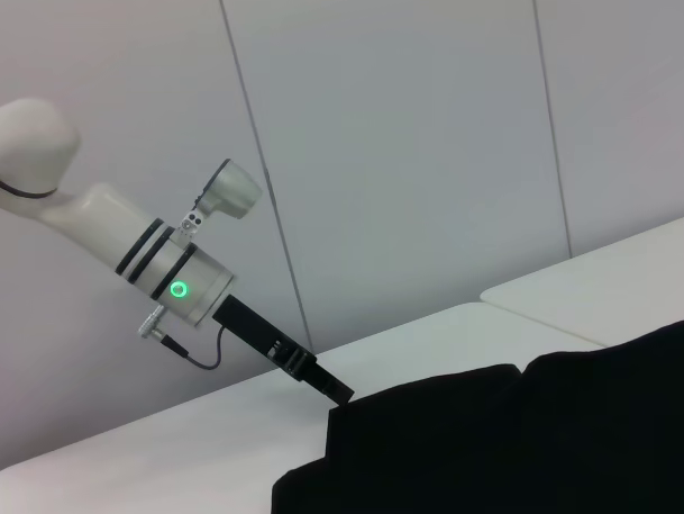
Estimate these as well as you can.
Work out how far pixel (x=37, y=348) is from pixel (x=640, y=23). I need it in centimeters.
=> Around 85.4 cm.
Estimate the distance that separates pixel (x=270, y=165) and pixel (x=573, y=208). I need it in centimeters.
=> Around 42.4 cm, point to point.
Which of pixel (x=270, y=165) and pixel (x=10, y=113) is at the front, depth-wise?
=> That would be pixel (x=10, y=113).
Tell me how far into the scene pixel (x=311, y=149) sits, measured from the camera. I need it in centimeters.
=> 82.3 cm or so.
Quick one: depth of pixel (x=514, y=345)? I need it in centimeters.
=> Looks like 69.5 cm.
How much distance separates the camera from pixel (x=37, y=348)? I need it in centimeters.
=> 77.1 cm, roughly.
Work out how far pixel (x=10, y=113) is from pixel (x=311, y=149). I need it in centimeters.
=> Around 39.6 cm.
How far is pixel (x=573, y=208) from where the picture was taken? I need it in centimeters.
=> About 93.6 cm from the camera.
